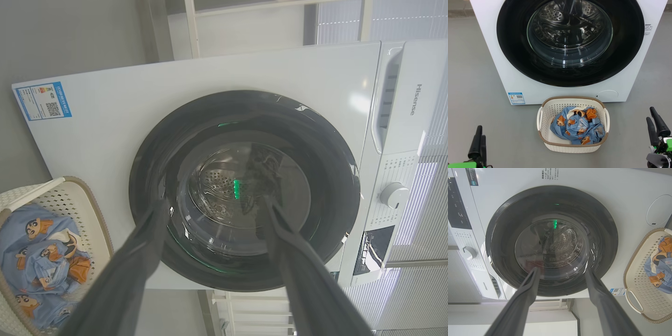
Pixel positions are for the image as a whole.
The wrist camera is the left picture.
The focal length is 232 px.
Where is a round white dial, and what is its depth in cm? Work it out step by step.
Pixel: (394, 195)
Edges: (384, 188), (406, 202)
Apparent span = √((406 − 384)² + (202 − 188)²) = 26 px
Actual span ≈ 5.3 cm
Distance = focal length × actual span ÷ apparent span = 232 × 5.3 ÷ 26 = 47.3 cm
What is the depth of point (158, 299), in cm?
110.3
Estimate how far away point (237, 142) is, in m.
0.447
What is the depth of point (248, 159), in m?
0.484
